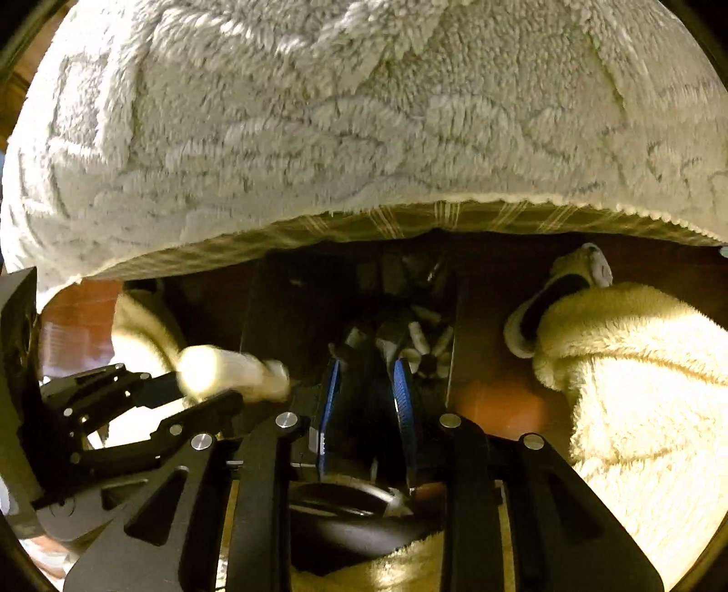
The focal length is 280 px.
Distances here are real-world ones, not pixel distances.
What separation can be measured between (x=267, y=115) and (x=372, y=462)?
114 millimetres

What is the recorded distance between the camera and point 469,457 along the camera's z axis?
0.201ft

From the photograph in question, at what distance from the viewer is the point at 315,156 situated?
8.5 cm

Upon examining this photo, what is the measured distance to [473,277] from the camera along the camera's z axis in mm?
406

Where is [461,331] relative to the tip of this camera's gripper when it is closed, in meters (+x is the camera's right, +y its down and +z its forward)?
(0.145, 0.011, 0.269)

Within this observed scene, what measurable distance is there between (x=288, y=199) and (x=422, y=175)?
0.056 metres

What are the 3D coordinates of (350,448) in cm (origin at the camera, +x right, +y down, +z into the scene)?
(-0.4, 4.9, 8.3)

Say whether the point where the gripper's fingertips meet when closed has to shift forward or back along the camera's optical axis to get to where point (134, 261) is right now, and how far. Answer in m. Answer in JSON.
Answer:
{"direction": "forward", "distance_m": 0.062}

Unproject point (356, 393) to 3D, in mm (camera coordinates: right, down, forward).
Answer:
(-3, 36, 104)

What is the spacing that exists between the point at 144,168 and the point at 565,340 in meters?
0.336

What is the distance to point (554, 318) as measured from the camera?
249 millimetres

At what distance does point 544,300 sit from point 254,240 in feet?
1.254

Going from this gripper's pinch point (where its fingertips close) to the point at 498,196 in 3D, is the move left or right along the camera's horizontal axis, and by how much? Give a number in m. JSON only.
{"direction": "right", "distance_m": 0.056}

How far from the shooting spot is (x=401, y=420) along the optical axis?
8.4cm

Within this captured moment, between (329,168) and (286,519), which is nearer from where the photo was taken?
(286,519)

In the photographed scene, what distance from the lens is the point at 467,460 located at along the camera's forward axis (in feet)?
0.199

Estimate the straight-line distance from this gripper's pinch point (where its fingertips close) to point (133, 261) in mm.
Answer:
226

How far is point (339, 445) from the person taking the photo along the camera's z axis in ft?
0.267

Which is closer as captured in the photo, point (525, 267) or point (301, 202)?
point (301, 202)

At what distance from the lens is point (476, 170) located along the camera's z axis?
3.45 inches

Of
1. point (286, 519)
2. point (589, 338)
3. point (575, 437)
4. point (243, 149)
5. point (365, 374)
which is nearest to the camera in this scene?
point (286, 519)

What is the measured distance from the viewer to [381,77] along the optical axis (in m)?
0.053

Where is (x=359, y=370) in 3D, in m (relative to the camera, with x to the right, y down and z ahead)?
(-0.002, 0.029, 0.114)

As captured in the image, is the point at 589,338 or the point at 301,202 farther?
the point at 589,338

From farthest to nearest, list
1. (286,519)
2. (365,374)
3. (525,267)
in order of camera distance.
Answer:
1. (525,267)
2. (365,374)
3. (286,519)

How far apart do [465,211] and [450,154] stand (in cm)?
7.4

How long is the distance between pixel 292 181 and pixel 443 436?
0.102 meters
